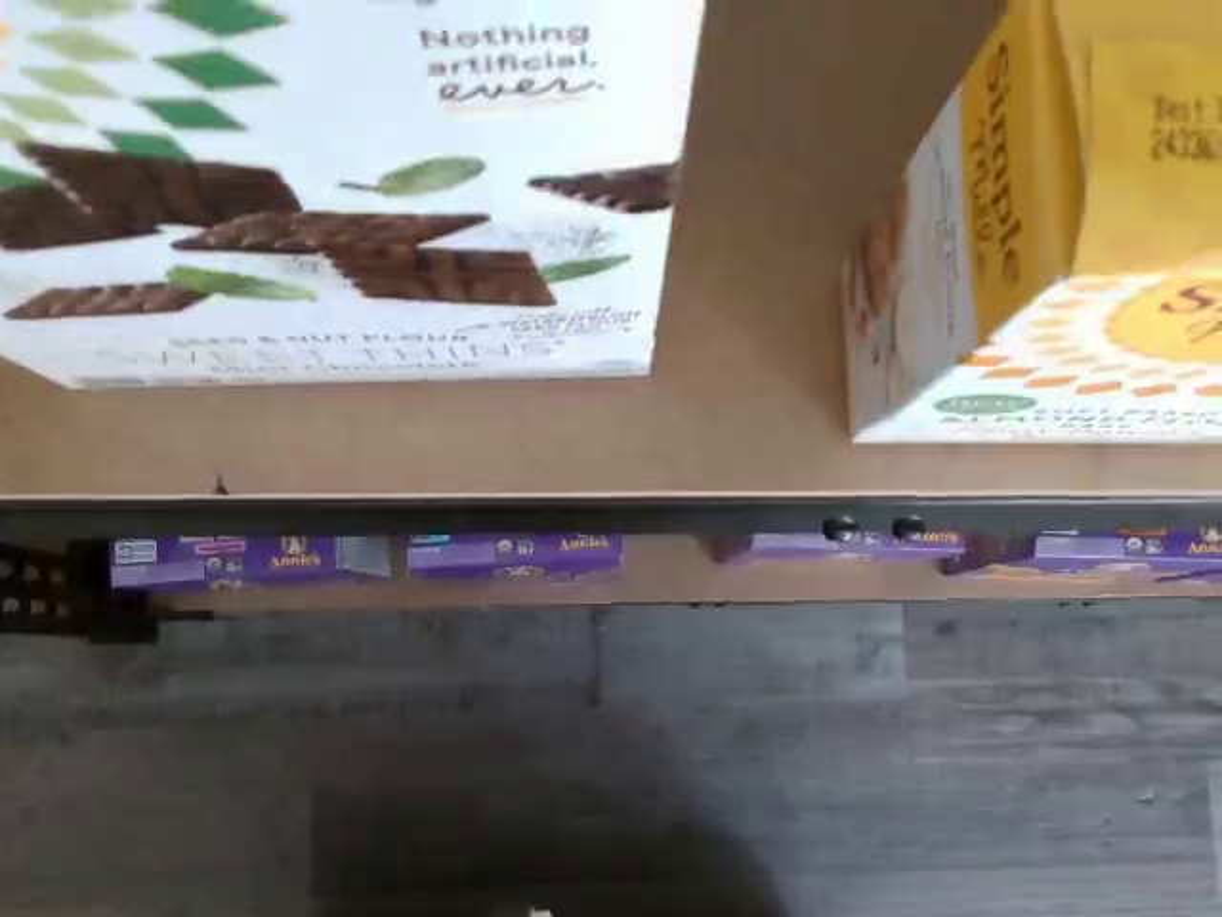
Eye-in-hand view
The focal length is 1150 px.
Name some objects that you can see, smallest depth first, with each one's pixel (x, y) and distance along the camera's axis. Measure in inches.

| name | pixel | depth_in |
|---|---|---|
| white snack box | [562, 123] | 5.7 |
| yellow cracker box | [1045, 264] | 6.3 |
| purple box | [210, 562] | 28.6 |
| purple box | [562, 556] | 28.8 |
| purple box | [932, 545] | 29.0 |
| purple box | [1180, 553] | 29.1 |

